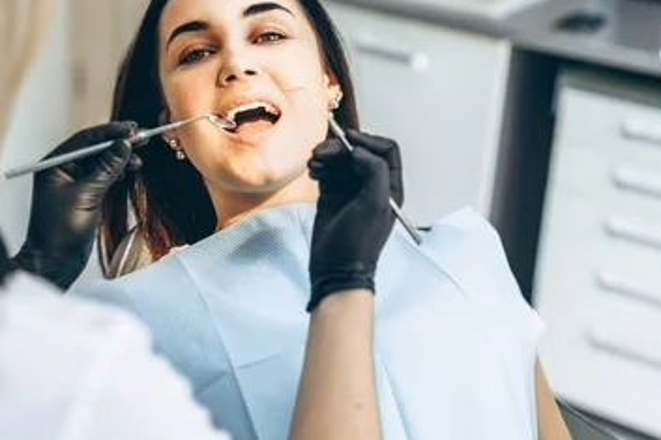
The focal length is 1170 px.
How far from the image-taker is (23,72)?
0.75 metres

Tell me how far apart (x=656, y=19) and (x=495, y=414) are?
149 centimetres

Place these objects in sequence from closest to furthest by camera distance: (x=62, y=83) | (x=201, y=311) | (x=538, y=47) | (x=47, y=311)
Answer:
1. (x=47, y=311)
2. (x=201, y=311)
3. (x=538, y=47)
4. (x=62, y=83)

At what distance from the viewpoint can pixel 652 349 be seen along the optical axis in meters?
2.33

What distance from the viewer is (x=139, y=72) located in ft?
4.27

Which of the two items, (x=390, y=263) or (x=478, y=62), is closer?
(x=390, y=263)

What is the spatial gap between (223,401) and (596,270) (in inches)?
55.2

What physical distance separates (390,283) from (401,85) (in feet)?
3.97

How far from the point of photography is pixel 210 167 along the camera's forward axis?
1.25 meters

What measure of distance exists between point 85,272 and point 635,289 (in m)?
1.36

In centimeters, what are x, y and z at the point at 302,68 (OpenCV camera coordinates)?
(-3, -17, 128)

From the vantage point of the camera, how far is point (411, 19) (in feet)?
7.84

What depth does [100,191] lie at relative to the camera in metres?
1.17

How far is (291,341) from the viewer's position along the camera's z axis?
3.76ft

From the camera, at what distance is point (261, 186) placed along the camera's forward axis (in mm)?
1256

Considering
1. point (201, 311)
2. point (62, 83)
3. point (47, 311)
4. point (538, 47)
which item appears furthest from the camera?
point (62, 83)

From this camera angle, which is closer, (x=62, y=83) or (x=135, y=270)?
(x=135, y=270)

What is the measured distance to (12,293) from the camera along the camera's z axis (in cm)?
78

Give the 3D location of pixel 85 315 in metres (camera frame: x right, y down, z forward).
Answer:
(-0.15, 0.06, 0.76)

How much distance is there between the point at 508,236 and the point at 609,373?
14.1 inches

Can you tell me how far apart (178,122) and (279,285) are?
20cm

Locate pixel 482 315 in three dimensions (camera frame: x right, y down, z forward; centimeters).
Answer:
(16, 10, 125)

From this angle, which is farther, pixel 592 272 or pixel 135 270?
pixel 592 272
